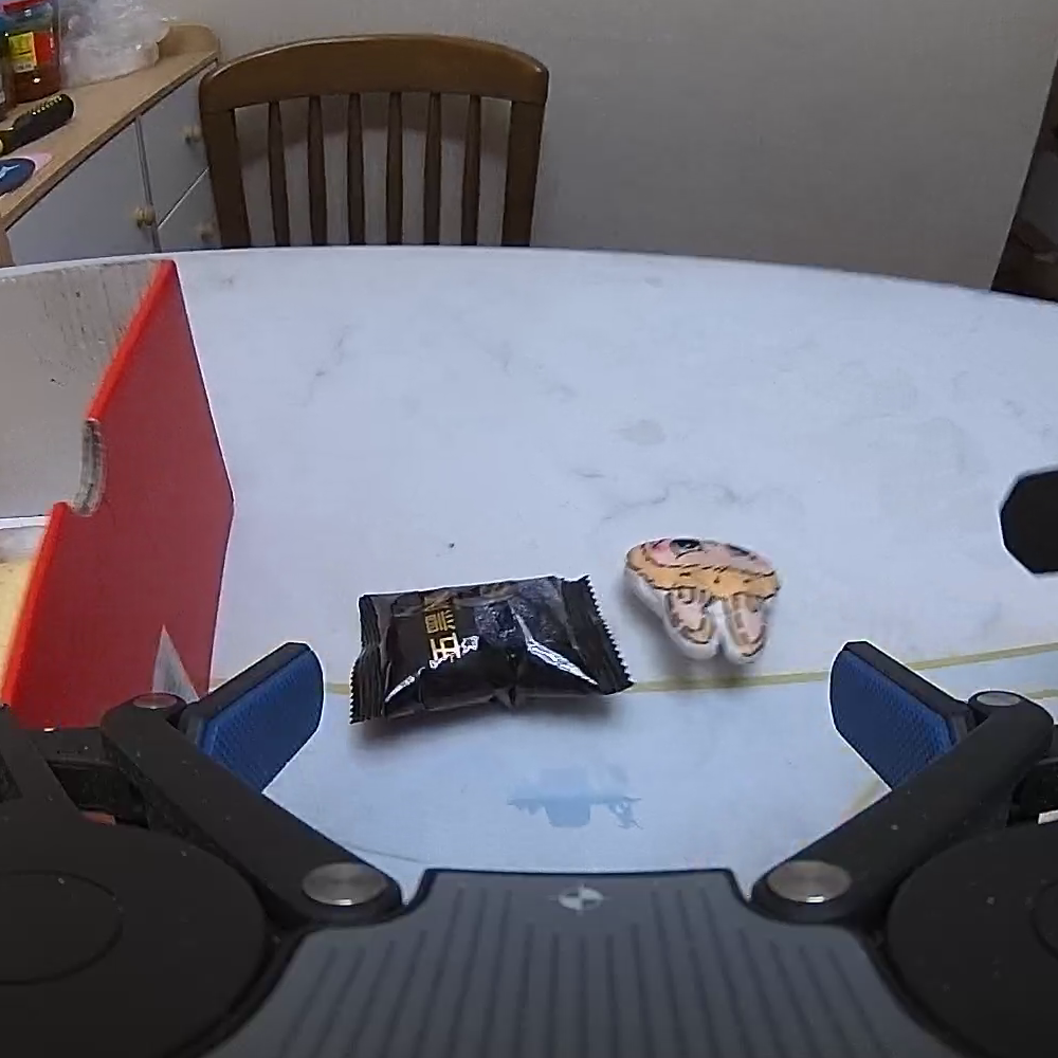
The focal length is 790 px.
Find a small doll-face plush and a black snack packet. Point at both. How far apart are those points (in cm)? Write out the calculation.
Small doll-face plush: pixel (712, 588), depth: about 24.5 cm
Black snack packet: pixel (500, 641), depth: about 22.7 cm
Gap across the image: about 6.6 cm
Depth gap = 24.5 - 22.7 = 1.8 cm
Straight-line distance = sqrt(gap across the image^2 + depth gap^2) = sqrt(6.6^2 + 1.8^2) = 6.8 cm
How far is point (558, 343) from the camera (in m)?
0.40
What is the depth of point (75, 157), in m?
0.56
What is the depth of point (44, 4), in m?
0.69
